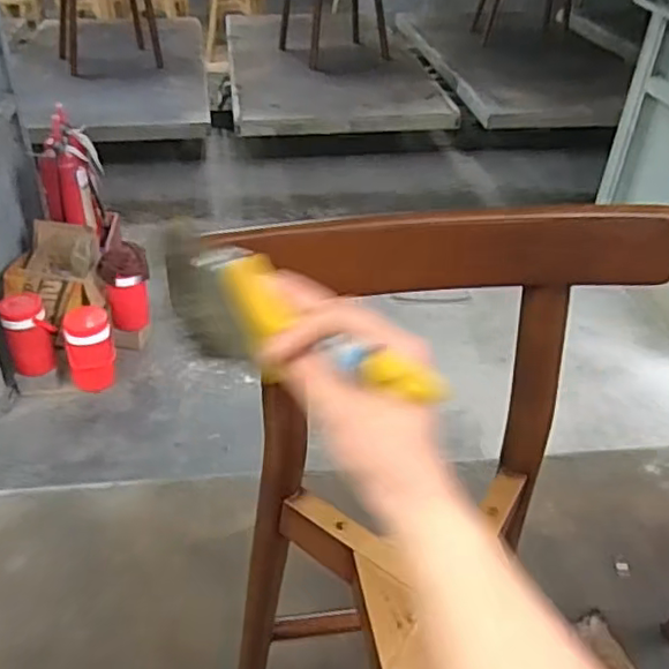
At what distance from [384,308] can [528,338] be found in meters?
1.976

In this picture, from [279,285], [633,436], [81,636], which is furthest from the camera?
[633,436]

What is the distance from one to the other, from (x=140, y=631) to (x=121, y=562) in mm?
148

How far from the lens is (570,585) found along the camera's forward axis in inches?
49.75

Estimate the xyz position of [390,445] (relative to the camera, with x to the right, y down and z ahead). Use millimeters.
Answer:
(29, 60, 374)

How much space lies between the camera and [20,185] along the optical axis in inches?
95.93

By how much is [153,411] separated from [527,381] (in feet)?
5.775

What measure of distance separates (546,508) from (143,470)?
3.436ft

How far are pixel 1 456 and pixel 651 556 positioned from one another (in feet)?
5.593

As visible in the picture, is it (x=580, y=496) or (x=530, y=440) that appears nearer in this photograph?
(x=530, y=440)

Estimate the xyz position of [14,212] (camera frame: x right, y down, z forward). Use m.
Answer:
(-1.143, -0.434, 2.384)

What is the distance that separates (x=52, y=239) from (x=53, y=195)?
0.155 m

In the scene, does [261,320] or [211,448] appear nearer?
[261,320]

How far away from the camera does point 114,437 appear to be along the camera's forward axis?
1.956m

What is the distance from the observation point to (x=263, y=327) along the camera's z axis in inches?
17.13

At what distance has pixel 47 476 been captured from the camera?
6.360 feet

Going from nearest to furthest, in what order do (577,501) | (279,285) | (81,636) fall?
(279,285), (81,636), (577,501)

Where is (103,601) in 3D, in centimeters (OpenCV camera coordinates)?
(-40.7, 46.9, 119.0)

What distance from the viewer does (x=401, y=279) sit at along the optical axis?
569 millimetres

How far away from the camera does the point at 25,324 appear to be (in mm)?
2047

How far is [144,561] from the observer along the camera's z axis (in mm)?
1238

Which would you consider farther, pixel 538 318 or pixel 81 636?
pixel 81 636

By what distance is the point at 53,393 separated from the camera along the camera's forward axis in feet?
7.124
